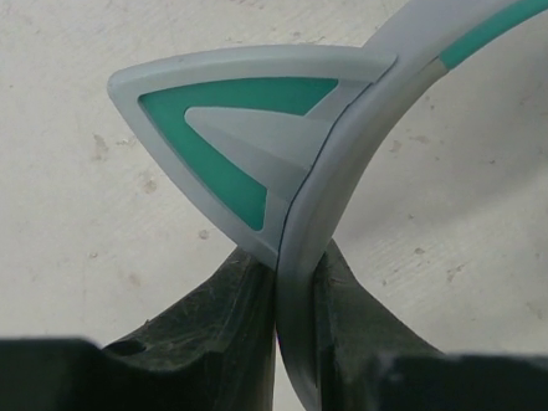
Check whether the distance from the camera to the cat-ear point at (x=224, y=124) is below 7 centimetres.
no
What's the z-distance of the spot at (x=20, y=235) from the camera (cm)? Digits only.
38
Tell me the distance between the camera and the pale headband at (x=486, y=5). Measure in cm. Digits only.
9
